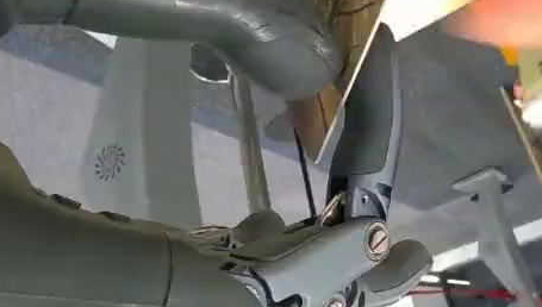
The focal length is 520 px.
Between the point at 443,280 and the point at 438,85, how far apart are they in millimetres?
3899

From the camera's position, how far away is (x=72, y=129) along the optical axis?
6.808 ft

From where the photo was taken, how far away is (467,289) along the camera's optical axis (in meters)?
5.54

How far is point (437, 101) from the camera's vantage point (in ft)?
7.99

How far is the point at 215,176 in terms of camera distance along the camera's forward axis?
272.2 centimetres

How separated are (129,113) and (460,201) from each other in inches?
130.07

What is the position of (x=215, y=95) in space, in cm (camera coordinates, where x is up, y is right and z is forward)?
(23.2, -21.6, 207.5)

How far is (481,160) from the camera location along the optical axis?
3292mm

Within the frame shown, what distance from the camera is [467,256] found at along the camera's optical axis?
17.544 feet

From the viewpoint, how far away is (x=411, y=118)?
2.56 metres

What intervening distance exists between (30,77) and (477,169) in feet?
9.16

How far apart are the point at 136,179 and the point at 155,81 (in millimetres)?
286

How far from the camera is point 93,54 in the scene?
1.70 meters

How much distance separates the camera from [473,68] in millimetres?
2227

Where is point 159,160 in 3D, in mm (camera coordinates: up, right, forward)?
(-14, -262, 1262)

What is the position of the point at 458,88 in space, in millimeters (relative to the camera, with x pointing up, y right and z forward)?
(309, 890, 2362)
